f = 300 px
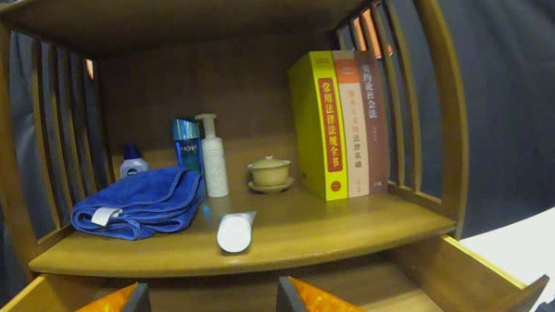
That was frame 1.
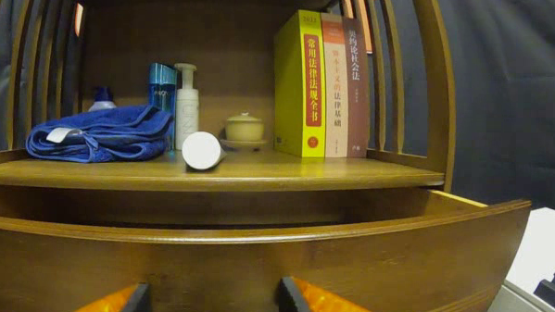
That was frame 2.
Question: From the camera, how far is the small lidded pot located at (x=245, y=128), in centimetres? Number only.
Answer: 56.5

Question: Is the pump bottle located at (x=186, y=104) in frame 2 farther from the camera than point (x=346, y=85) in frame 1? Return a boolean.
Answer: True

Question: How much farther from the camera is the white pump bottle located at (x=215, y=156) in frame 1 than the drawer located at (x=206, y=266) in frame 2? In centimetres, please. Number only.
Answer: 43.3

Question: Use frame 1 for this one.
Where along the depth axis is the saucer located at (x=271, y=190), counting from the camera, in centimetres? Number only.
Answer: 57.9

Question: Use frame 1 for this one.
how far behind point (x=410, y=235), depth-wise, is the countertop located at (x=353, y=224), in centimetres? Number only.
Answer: 5.8

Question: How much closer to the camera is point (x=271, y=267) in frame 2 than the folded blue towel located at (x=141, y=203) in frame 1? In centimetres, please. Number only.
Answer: 25.5

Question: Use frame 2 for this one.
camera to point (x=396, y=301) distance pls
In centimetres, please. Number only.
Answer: 18.4

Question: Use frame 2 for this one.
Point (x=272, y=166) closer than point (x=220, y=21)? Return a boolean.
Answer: True

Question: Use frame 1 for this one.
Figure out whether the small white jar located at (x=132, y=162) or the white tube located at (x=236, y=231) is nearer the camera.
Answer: white tube

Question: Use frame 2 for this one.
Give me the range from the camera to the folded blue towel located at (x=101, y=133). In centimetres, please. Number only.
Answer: 35.9

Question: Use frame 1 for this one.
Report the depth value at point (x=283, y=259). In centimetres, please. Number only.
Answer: 31.4

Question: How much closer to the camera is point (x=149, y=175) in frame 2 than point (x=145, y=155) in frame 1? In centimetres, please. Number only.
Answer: 34.1

